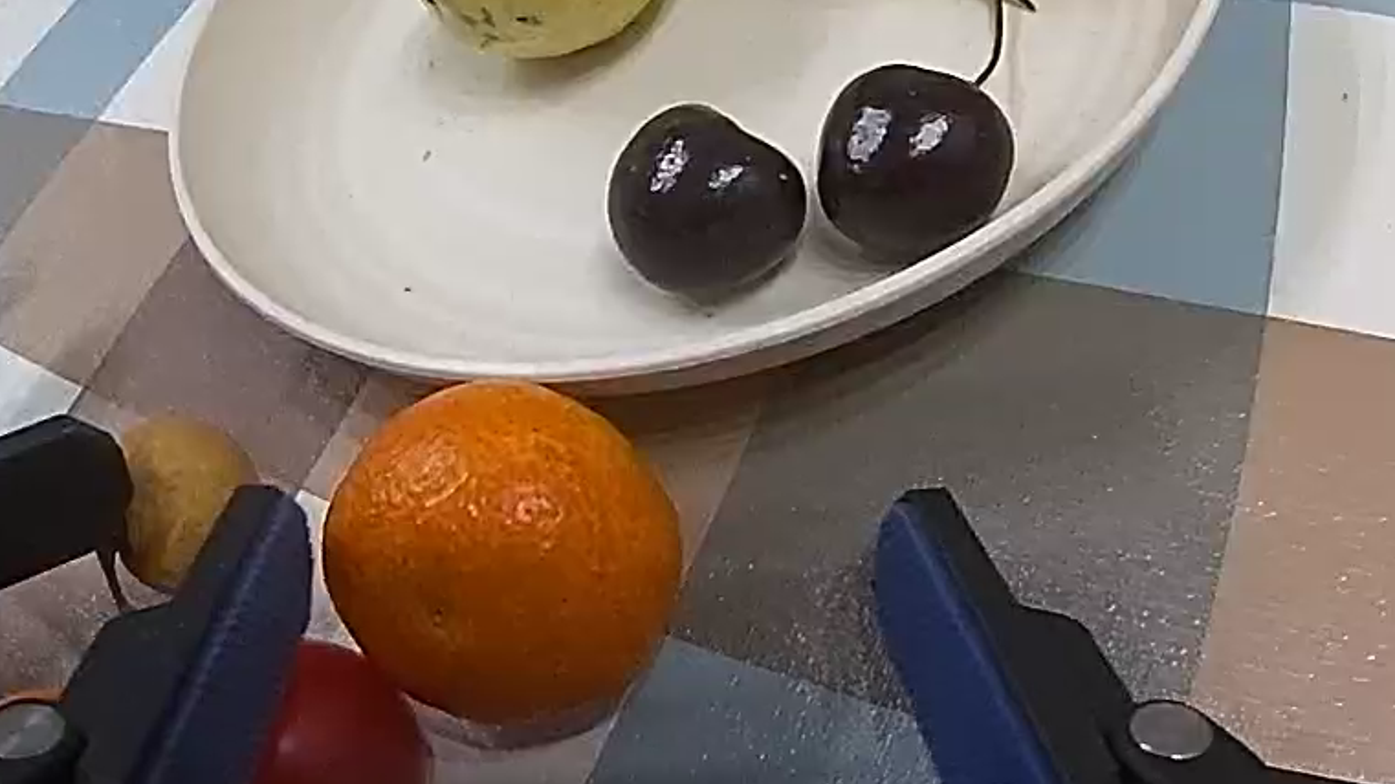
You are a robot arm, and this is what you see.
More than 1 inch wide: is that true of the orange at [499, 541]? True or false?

True

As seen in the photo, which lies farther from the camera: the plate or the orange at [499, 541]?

The plate

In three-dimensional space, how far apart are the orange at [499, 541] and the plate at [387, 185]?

4.4 inches

